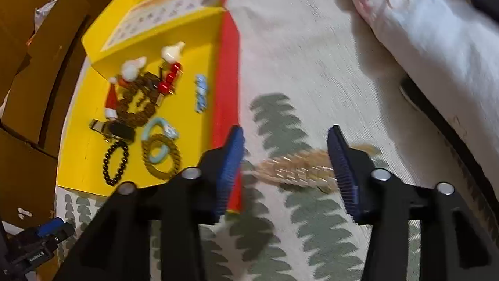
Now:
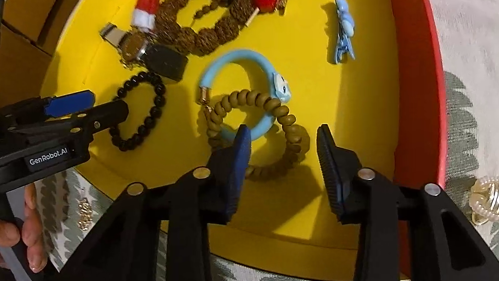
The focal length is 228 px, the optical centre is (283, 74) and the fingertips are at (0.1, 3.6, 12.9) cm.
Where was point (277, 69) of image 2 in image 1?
[170, 124]
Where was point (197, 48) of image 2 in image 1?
[138, 122]
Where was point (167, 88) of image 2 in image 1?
[129, 147]
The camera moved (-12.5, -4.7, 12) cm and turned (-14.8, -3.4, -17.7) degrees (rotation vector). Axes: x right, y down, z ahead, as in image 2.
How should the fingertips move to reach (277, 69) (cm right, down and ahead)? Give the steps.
Same point in image 1: (170, 124)
Lens distortion: too large to triangulate
Estimated depth ~ 16.1 cm
Right of the camera = (x - centre x) * depth / focal length = (277 - 283) * 16.1 / 228 = -0.4 cm
Down from the camera = (y - centre y) * depth / focal length = (69 - 74) * 16.1 / 228 = -0.4 cm
Offset = (right, down, depth) - fingertips = (-0.4, -0.4, 16.1) - (0.1, 3.6, 12.9) = (-0.5, -4.0, 3.2) cm
Is that point where the fingertips would close? no
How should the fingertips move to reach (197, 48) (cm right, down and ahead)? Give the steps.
Same point in image 1: (138, 122)
Lens distortion: too large to triangulate
Estimated depth ~ 16.6 cm
Right of the camera ~ -6.5 cm
Down from the camera ~ -2.0 cm
Offset = (right, down, depth) - fingertips = (-6.5, -2.0, 16.6) - (0.1, 3.6, 12.9) = (-6.6, -5.6, 3.7) cm
Is that point where the fingertips would close? no
